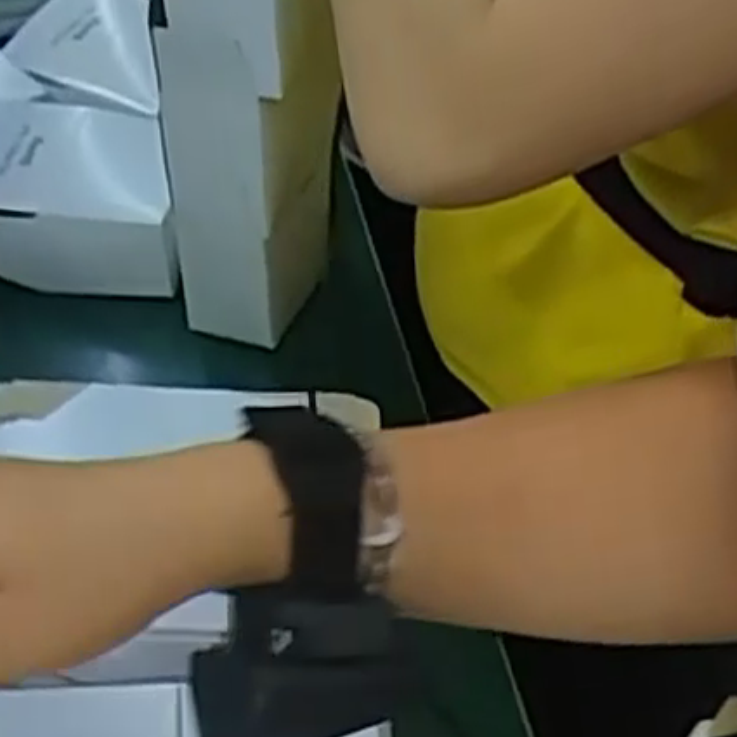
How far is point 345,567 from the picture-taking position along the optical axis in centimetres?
31.9

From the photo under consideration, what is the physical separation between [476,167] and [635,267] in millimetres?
151

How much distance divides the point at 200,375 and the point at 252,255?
5.20 inches

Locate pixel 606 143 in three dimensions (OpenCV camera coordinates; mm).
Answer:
(71, -67, 380)

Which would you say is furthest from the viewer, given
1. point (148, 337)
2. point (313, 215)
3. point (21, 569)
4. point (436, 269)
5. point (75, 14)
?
point (75, 14)

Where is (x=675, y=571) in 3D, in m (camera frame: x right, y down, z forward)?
(0.090, 0.061, 0.354)

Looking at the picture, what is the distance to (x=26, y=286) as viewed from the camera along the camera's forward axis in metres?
0.732

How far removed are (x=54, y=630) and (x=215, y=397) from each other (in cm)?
32.2

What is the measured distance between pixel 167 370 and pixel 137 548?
46.8 cm

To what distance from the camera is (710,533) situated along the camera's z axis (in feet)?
1.149

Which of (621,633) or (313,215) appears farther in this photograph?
(313,215)

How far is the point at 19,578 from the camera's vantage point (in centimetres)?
28.2

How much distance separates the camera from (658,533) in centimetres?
34.8

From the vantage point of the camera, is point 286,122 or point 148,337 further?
point 148,337

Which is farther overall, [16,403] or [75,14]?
[75,14]

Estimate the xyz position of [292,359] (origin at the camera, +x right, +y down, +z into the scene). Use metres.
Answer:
(-0.056, -0.006, 0.848)

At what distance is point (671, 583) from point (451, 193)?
14.0 cm

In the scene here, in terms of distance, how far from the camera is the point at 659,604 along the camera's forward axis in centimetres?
35.9

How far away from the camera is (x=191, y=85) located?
1.979ft

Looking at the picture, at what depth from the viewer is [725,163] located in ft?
1.509

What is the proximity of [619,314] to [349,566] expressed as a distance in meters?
0.246

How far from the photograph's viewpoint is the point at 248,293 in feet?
2.216

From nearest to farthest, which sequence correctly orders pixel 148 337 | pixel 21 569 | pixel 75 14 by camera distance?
pixel 21 569 → pixel 148 337 → pixel 75 14
